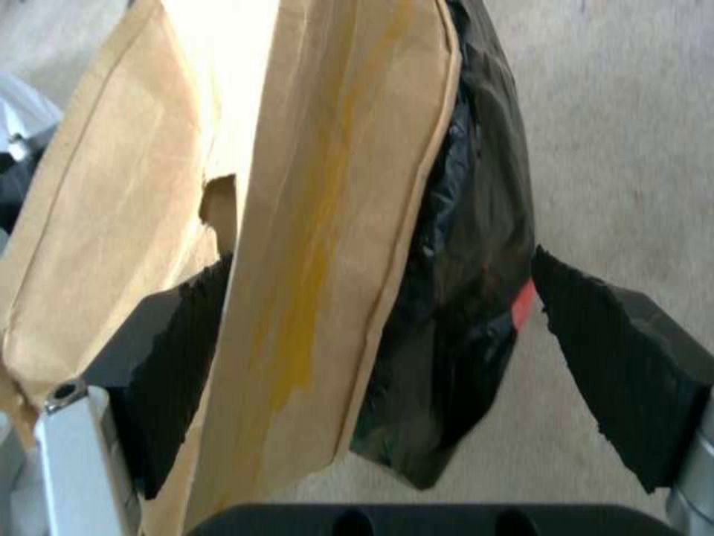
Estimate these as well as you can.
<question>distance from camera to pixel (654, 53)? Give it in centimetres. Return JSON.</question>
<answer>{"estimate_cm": 46.4}</answer>
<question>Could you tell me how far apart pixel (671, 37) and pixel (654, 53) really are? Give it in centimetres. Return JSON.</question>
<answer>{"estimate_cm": 2.3}</answer>
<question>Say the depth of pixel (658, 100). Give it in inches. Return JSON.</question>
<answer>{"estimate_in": 17.4}</answer>
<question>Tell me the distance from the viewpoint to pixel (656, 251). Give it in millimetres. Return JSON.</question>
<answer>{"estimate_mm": 391}</answer>
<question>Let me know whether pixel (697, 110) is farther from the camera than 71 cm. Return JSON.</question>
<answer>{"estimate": false}</answer>
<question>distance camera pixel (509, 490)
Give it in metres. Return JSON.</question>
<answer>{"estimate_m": 0.376}</answer>
